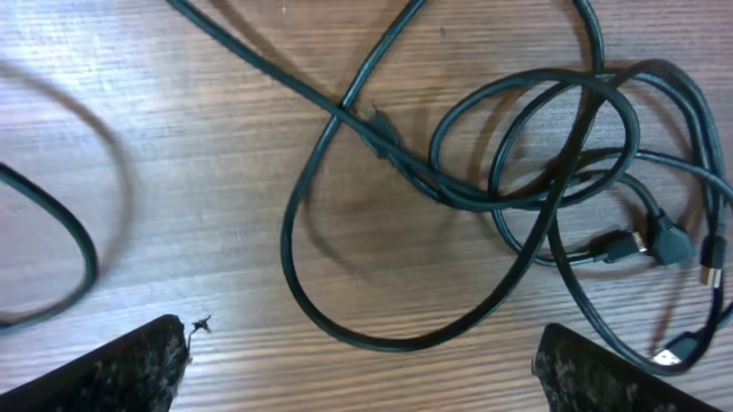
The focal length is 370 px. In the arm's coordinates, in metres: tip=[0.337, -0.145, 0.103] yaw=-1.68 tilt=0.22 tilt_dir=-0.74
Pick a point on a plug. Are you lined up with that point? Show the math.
Plug: at (668, 238)
Going straight down, the gripper lands at: (338, 210)
Gap right in the image ≈ 0.205 m
Gap up in the image ≈ -0.022 m
Image right, in the arm's axes = (cos(yaw), sin(yaw)) = (cos(-1.68), sin(-1.68)) = (-0.109, -0.994)
Image up, in the arm's axes = (-sin(yaw), cos(yaw)) = (0.994, -0.109)
Move = gap right × image right + gap up × image up = 0.205 × (-0.109, -0.994) + (-0.022) × (0.994, -0.109) = (-0.044, -0.201) m
New position = tip + move = (0.337, -0.145) + (-0.044, -0.201) = (0.293, -0.346) m
Distance to move = √((-0.044)² + (-0.201)²) = 0.206 m
Lined up (within 0.02 m)? 0.206 ≥ 0.02, so no
